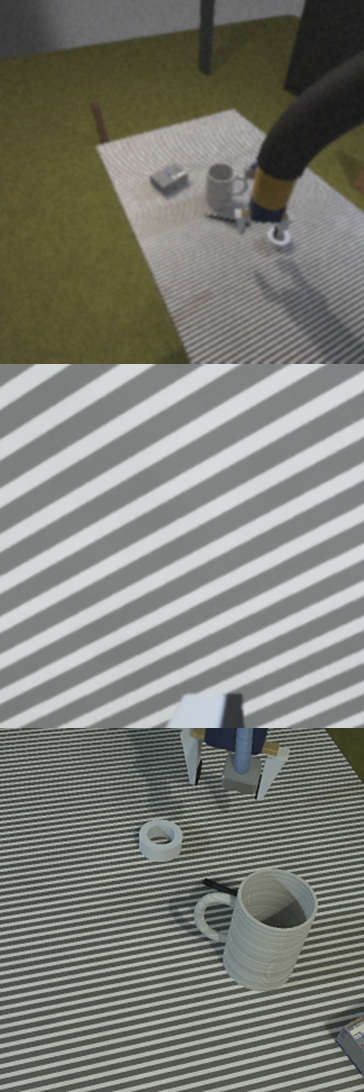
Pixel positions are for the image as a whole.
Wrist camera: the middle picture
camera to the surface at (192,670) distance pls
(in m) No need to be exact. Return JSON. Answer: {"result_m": 0.20}
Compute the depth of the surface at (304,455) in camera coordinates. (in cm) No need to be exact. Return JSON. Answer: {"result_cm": 16}
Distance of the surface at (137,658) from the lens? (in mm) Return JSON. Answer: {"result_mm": 206}
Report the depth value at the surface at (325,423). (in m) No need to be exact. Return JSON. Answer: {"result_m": 0.16}
